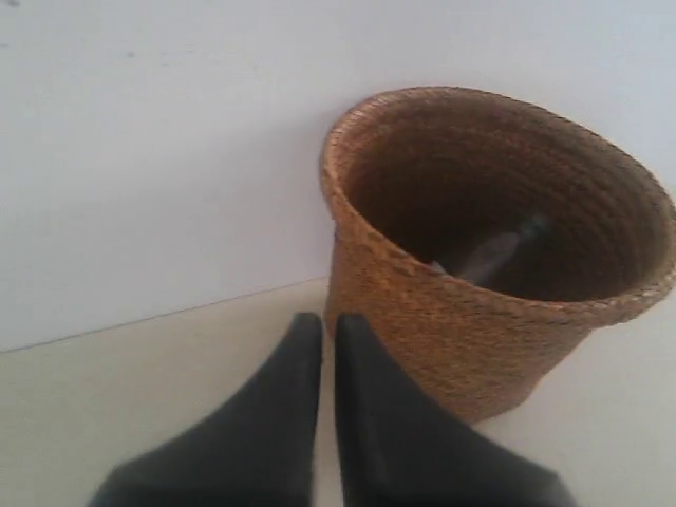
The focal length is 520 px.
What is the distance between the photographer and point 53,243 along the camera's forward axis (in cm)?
45.5

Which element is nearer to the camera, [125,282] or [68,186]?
[68,186]

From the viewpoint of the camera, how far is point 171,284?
53.9cm

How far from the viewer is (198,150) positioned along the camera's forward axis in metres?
0.452

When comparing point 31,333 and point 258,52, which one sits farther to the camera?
point 31,333

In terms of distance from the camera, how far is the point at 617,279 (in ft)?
1.360

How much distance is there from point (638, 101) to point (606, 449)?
0.409 m

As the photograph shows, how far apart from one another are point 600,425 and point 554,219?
0.661 feet

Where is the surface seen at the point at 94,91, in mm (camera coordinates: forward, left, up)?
(389, 179, 103)

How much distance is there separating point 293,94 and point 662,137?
54.1cm

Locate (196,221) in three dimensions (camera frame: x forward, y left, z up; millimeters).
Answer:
(498, 133, 8)

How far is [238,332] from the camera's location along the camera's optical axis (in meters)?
0.556

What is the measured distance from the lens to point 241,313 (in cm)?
57.7

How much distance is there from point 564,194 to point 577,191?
1.4 centimetres

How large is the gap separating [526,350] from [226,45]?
1.035ft

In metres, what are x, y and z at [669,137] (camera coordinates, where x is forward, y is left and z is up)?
(0.714, -0.453, 0.125)

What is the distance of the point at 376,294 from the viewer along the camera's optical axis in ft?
1.259

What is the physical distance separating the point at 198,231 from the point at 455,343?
0.273m

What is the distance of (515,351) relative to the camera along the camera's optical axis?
0.361 metres

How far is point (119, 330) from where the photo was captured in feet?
1.796
